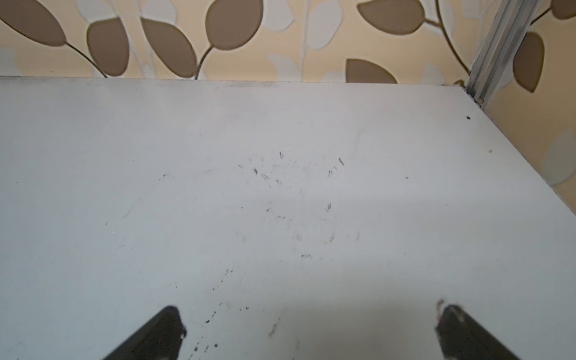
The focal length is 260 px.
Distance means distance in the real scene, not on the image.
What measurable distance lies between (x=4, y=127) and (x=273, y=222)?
38.7cm

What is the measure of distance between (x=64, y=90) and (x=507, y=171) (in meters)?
0.64

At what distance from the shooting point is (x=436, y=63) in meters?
0.44

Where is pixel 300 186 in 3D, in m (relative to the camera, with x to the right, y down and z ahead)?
(0.016, 0.005, 0.277)

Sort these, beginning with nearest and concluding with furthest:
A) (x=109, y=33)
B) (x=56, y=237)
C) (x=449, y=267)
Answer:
(x=449, y=267)
(x=56, y=237)
(x=109, y=33)

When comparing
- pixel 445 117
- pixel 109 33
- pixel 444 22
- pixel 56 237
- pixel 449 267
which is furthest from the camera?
pixel 109 33

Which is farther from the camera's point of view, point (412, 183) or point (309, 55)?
point (309, 55)

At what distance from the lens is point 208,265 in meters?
0.22

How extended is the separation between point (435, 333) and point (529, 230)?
224 mm

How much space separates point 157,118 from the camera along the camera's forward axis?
1.246 ft

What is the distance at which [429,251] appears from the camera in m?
0.22

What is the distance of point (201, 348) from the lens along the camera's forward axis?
0.588 feet

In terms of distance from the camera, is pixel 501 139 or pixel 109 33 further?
pixel 109 33

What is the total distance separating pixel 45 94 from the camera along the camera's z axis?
436 millimetres

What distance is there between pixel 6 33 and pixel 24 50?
28 millimetres

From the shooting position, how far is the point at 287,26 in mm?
426

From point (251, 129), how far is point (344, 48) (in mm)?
225

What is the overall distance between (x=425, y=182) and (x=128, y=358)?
10.96 inches

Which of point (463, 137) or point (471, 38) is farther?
point (471, 38)

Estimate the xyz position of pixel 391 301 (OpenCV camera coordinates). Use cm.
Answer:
(7.8, 8.4, 19.0)

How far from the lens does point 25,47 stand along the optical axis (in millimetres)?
487

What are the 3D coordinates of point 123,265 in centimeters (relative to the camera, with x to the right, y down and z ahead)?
(-13.0, 6.4, 22.6)

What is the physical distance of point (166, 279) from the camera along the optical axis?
0.21 meters
